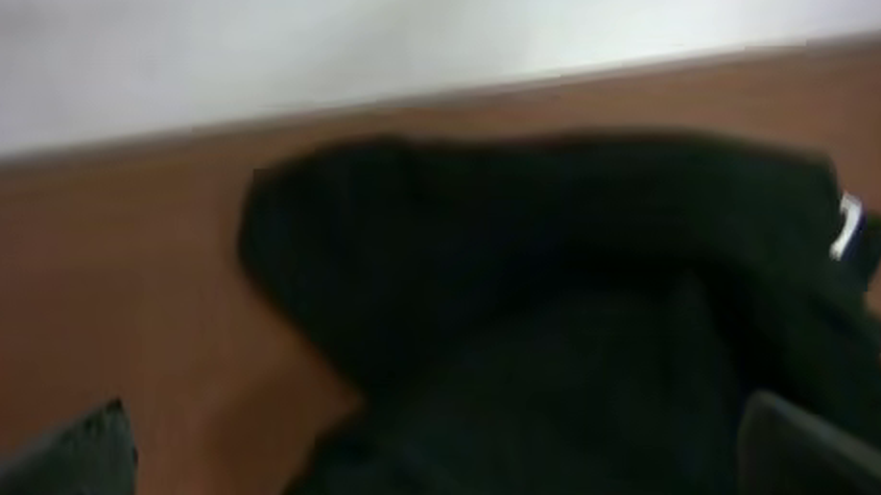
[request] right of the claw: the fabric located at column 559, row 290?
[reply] yes
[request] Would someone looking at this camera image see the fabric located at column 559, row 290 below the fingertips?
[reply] no
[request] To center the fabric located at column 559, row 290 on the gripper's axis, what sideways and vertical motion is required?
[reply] right 7.4 centimeters, down 14.3 centimeters
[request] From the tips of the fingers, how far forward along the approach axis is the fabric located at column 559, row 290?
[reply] 25.3 centimeters
